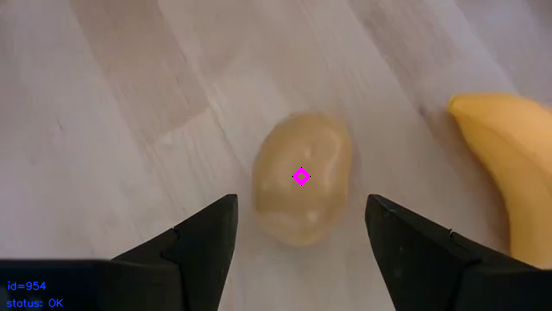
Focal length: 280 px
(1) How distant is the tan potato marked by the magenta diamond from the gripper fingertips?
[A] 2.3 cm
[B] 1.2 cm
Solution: [B]
